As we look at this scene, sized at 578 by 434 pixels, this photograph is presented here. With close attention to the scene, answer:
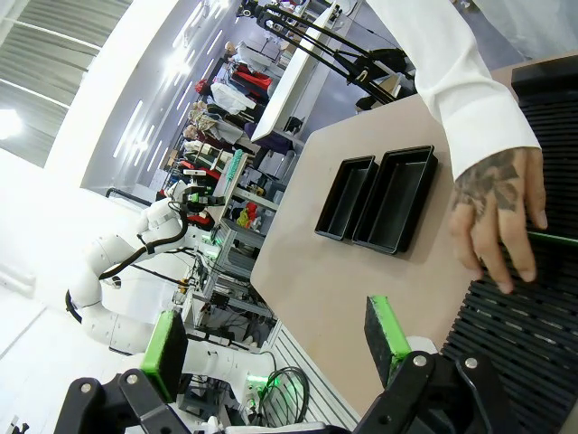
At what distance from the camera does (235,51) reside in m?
5.366

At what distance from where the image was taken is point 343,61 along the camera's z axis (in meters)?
1.643

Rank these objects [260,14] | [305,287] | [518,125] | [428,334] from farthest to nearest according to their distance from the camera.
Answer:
[260,14] > [305,287] > [428,334] > [518,125]

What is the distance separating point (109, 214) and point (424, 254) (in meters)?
4.234

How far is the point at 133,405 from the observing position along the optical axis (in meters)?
0.076

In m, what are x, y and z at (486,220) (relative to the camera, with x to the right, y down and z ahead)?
(0.176, -0.004, 0.258)

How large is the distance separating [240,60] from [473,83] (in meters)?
5.869

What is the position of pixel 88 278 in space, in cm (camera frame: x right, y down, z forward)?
(-57.7, 15.6, 80.0)

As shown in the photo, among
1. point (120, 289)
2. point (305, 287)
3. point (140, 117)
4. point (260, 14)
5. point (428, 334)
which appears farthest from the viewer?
point (140, 117)

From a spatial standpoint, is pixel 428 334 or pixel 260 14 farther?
pixel 260 14

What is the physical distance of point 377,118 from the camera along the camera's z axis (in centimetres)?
75.8

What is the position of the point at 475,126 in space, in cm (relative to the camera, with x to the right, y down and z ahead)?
(17.5, -9.3, 26.5)

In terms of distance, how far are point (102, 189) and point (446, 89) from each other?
215.90 inches

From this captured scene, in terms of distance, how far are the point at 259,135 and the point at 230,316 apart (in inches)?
76.68

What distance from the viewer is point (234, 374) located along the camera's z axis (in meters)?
0.950

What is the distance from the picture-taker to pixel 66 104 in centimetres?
343.8

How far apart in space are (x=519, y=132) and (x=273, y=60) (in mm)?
6343

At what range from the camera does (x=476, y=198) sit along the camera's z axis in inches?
10.43

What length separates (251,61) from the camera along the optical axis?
5.415 m

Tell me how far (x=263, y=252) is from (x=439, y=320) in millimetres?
808

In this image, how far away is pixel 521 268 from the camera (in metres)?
0.240

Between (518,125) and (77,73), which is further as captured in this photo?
(77,73)

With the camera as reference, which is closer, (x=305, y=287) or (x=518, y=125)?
(x=518, y=125)
